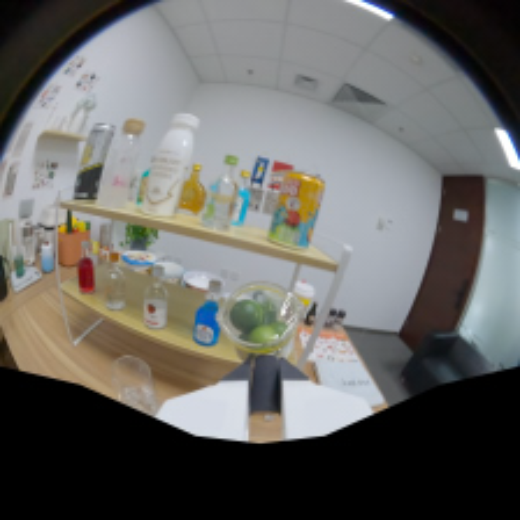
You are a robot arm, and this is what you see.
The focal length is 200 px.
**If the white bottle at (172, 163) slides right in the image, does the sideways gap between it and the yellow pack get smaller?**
Yes.

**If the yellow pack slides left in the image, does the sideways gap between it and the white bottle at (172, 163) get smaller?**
Yes.

